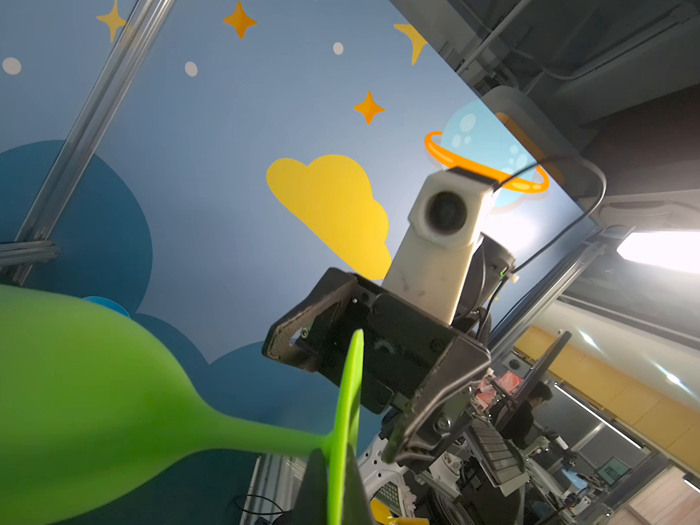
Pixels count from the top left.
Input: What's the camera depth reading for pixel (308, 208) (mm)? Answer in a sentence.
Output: The depth of pixel (308, 208) is 684 mm.
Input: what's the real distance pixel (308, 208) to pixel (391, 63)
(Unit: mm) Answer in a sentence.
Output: The direct distance between pixel (308, 208) and pixel (391, 63) works out to 323 mm.
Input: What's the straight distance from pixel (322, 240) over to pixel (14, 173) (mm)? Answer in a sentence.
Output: Pixel (14, 173) lies at a distance from pixel (322, 240) of about 598 mm.
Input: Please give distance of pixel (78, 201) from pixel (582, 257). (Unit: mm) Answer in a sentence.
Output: A string stretched from pixel (78, 201) to pixel (582, 257) would measure 1153 mm.
